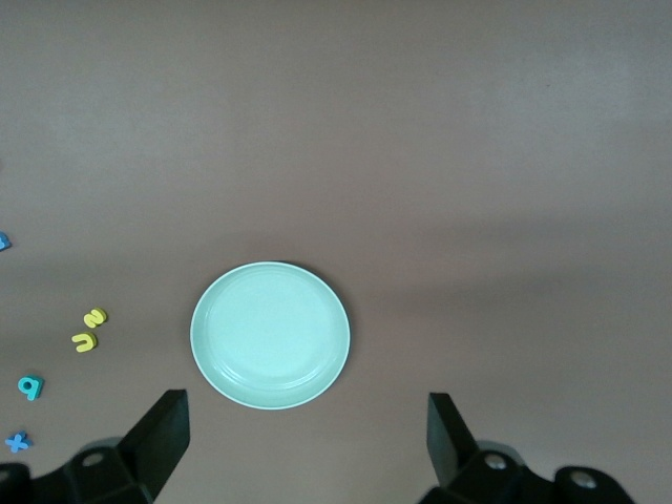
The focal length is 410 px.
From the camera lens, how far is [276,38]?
0.456m

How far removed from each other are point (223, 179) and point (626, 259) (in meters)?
0.524

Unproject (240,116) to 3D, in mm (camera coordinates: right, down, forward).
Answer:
(-114, -161, 473)

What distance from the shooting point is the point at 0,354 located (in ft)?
1.745

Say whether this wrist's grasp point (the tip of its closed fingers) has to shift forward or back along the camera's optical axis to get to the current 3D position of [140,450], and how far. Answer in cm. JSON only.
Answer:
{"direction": "back", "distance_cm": 5.0}

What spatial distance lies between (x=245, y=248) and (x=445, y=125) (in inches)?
11.24

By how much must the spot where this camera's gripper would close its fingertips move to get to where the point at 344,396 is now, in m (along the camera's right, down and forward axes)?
(0.020, 0.136, 0.394)

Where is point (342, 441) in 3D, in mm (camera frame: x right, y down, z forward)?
(6, 266, 573)

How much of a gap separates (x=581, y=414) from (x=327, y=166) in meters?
0.497

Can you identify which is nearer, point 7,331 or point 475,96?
point 475,96

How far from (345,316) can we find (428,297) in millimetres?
113

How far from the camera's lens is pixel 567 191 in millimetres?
503

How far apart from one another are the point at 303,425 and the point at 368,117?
16.51 inches

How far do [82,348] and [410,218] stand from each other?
45.7 centimetres

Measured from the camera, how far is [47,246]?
0.502 metres

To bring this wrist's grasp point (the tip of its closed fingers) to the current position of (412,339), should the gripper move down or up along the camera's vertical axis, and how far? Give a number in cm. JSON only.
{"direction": "down", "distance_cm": 5.5}

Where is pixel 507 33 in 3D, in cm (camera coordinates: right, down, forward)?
(19.4, -25.3, 46.1)

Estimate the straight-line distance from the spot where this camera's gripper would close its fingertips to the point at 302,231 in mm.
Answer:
354

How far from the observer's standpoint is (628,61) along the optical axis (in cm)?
47.1

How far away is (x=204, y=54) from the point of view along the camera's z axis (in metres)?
0.458

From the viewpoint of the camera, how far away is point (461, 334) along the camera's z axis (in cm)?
54.1

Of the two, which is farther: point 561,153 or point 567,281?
point 567,281

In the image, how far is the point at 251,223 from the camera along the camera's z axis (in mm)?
501

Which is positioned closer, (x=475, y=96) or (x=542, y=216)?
(x=475, y=96)

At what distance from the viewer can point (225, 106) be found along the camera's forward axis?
471 mm
